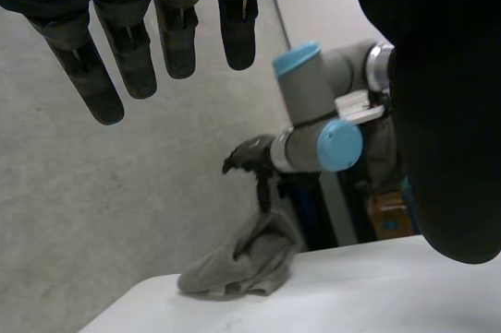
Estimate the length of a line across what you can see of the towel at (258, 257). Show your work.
Real span ≈ 20.0 cm
Opposite edges: (211, 296), (295, 227)
Span in the image = sqrt((295 - 211)^2 + (296 - 227)^2) = 109 px
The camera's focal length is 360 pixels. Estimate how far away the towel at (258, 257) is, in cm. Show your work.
Distance from the camera = focal length * real span / span in the image = 360 * 20.0 / 109 = 66.1 cm
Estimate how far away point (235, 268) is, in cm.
60.6
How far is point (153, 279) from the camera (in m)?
0.91
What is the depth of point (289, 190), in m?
2.01
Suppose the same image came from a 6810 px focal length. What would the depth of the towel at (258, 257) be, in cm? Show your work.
Distance from the camera = focal length * real span / span in the image = 6810 * 20.0 / 109 = 1249.5 cm
